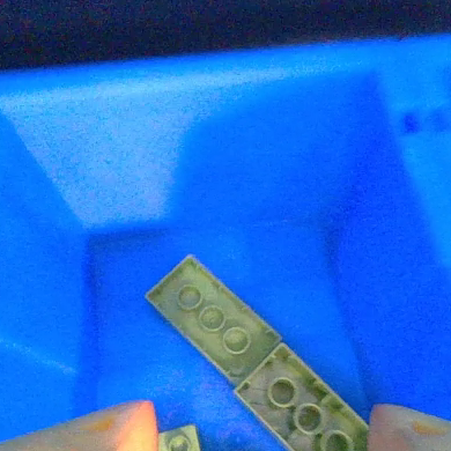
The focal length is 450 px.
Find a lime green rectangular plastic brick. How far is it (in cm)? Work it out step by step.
Pixel: (293, 401)
Edges: (286, 447), (338, 396)
Span in pixels = √((338 − 286)² + (447 − 396)²) = 73 px
True span ≈ 3.1 cm
Depth = focal length × true span ÷ span in pixels = 450 × 3.1 ÷ 73 = 19.1 cm
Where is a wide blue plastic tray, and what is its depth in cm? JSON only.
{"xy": [396, 197], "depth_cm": 15.8}
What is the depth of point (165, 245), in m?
0.243
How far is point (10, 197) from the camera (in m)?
0.150
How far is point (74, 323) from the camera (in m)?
0.195
